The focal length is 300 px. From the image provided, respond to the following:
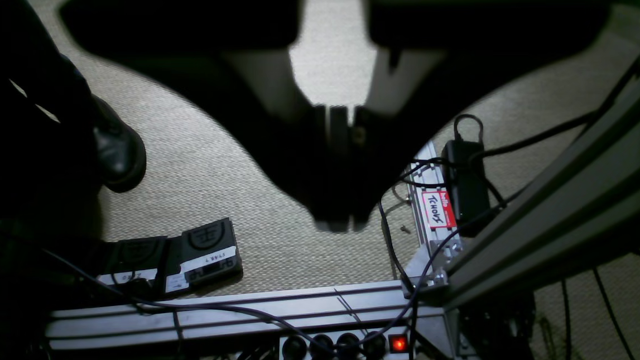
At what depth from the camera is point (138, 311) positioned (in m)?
0.492

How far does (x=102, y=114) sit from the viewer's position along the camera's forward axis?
75.2 centimetres

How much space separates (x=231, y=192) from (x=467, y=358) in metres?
0.534

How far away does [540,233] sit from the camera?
22.1 cm

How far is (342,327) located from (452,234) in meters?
0.244

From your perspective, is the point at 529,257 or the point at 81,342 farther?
the point at 81,342

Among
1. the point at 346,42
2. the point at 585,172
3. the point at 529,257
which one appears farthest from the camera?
the point at 346,42

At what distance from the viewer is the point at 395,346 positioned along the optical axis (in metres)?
0.451

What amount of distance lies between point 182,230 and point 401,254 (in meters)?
0.455

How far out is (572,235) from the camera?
201mm

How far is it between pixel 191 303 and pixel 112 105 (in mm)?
624

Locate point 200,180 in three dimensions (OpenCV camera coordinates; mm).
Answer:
(-276, 0, 702)

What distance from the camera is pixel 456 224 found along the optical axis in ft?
1.775

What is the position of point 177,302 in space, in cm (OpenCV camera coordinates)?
(-23.2, 20.0, 50.2)

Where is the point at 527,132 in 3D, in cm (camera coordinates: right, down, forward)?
(52.4, -12.0, 74.3)

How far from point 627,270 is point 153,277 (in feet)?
3.016

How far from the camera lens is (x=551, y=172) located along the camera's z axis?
20.7 cm

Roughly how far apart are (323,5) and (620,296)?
1.102 m

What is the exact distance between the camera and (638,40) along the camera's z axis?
0.918m

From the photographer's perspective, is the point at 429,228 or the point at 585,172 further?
the point at 429,228

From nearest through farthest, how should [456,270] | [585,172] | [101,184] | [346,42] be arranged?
[585,172], [456,270], [101,184], [346,42]

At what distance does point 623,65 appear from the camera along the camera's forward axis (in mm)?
858

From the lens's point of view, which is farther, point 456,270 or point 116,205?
point 116,205
